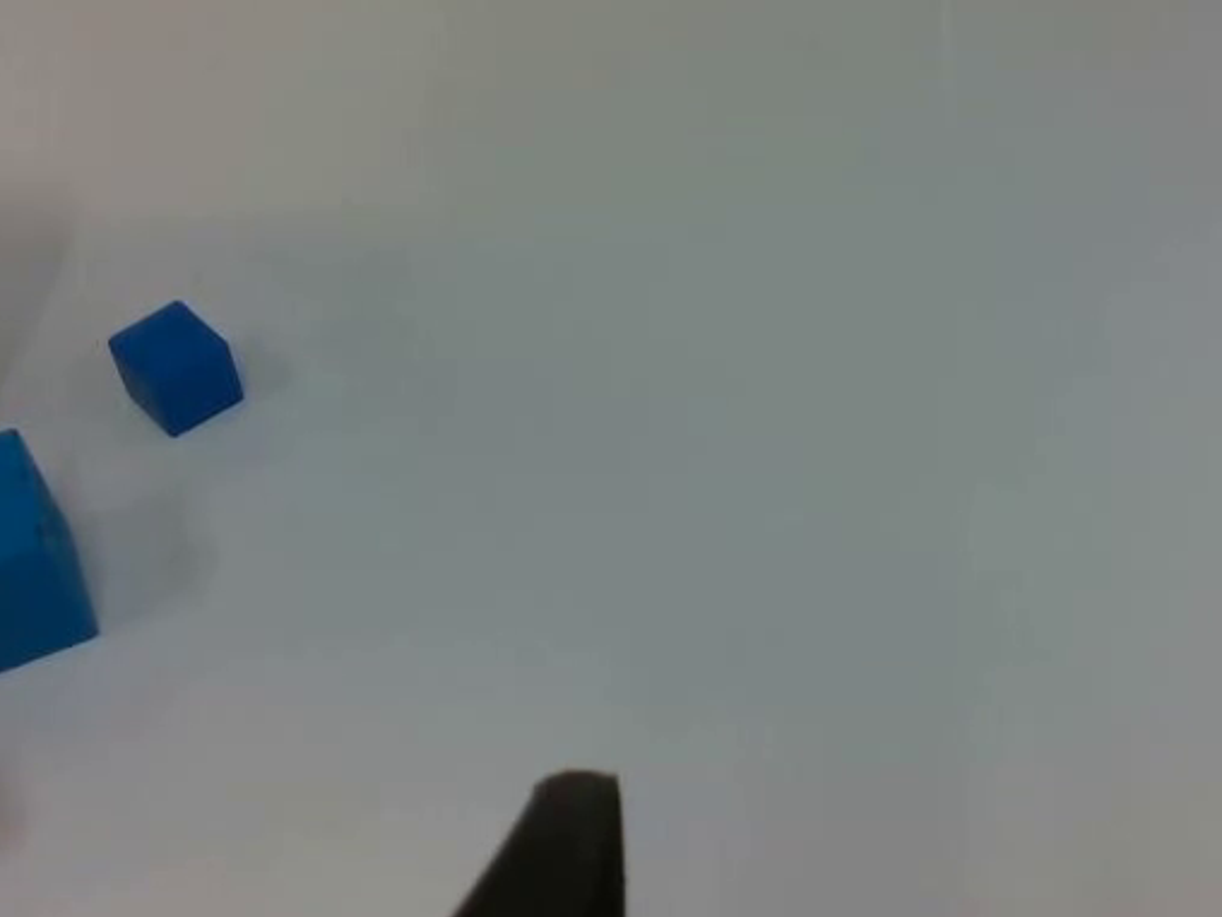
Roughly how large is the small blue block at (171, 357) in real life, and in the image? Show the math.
Physical span: about 4.1 cm
Opposite edges: (148, 315), (206, 420)
Apparent span = sqrt((206 - 148)^2 + (420 - 315)^2) = 120 px
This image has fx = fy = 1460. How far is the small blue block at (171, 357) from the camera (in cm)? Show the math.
Distance = focal length * physical span / apparent span = 1460 * 4.1 / 120 = 49.9 cm
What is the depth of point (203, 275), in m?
0.565
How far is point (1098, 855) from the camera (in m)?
0.413
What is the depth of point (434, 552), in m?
0.481
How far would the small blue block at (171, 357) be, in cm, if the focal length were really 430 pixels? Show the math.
Distance = focal length * physical span / apparent span = 430 * 4.1 / 120 = 14.7 cm
